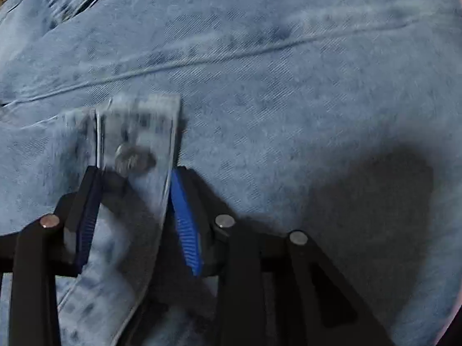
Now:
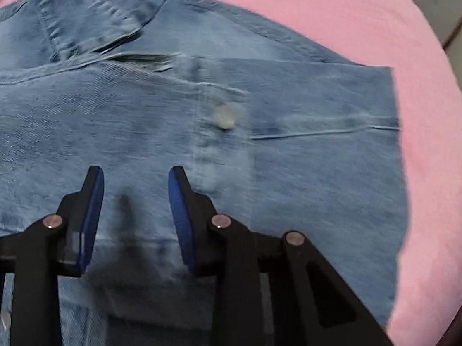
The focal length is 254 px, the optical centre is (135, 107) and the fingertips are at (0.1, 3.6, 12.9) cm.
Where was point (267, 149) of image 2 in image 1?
[278, 65]
